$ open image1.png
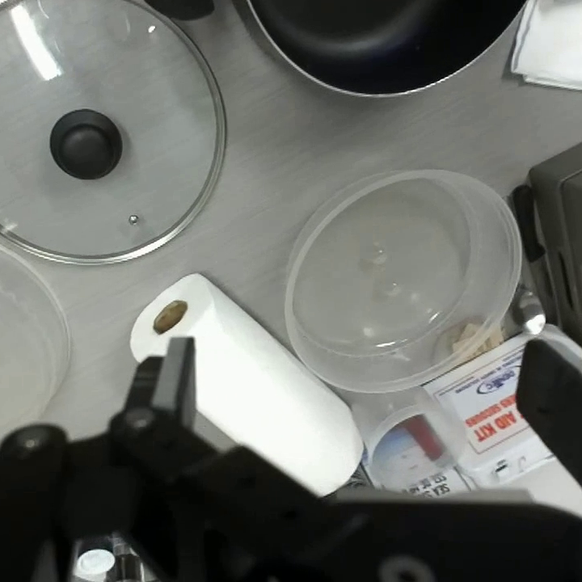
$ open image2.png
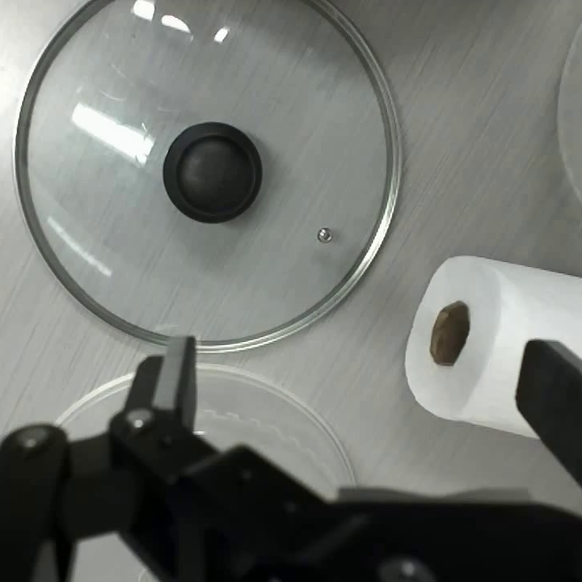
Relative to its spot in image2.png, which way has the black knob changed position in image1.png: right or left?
left

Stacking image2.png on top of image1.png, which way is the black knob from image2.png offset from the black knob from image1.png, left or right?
right

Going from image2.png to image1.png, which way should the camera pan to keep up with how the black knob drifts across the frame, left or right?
left

